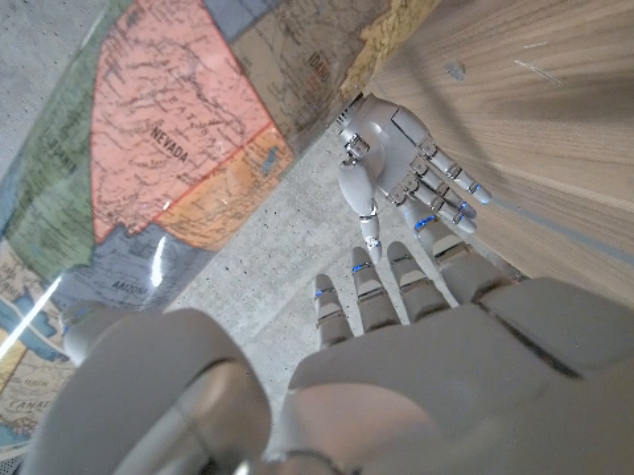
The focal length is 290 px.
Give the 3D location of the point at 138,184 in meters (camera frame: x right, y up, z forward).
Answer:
(-0.083, 0.023, 0.137)

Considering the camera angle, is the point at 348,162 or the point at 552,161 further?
the point at 348,162

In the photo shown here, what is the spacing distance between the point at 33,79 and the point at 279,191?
611 mm

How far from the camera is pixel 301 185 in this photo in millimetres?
825

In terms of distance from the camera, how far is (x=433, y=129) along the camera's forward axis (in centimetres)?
47.4

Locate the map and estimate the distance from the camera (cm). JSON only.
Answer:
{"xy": [128, 172], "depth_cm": 13.4}

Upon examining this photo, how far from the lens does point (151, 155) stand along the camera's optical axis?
0.133m

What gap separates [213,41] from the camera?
0.399 feet

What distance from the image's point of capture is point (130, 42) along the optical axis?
0.402 ft

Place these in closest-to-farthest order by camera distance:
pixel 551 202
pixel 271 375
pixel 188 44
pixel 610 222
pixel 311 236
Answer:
pixel 188 44
pixel 610 222
pixel 551 202
pixel 311 236
pixel 271 375

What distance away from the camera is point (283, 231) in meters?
0.865

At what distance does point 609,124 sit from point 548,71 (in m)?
0.049

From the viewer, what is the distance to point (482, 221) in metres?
0.602

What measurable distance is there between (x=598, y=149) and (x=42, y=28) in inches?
39.23

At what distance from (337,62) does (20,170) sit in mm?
161

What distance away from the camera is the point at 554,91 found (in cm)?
21.4

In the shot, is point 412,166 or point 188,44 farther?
point 412,166

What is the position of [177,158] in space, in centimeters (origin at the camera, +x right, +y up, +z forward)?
(-6.4, 3.3, 13.6)
